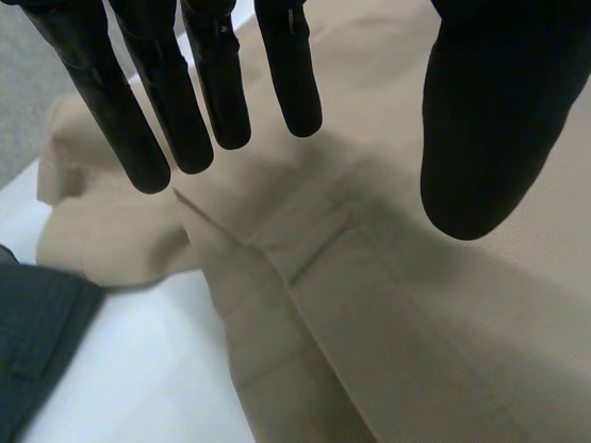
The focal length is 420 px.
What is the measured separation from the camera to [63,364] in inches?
8.54

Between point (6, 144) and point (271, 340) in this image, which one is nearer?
point (271, 340)

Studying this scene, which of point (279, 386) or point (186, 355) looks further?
point (186, 355)

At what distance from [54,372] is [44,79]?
0.514m

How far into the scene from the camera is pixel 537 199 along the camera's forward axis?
15.6 centimetres

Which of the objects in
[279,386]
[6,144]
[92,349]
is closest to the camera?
[279,386]

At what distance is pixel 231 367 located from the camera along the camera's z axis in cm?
16.7

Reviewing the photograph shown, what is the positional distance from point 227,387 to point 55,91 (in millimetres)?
589

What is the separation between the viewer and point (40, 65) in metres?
0.567

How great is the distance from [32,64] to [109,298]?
486 mm

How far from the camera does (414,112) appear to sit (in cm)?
19.9

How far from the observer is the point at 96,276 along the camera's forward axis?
23.8 centimetres

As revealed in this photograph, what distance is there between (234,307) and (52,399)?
0.369 ft

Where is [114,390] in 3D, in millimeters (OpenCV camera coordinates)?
(-85, 79, 192)

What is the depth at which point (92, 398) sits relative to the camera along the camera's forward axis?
195mm

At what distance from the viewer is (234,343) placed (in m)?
0.173

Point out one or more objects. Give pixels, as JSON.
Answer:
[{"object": "tan cloth", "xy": [448, 320]}]

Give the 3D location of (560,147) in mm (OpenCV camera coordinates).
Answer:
(103, -29, 164)
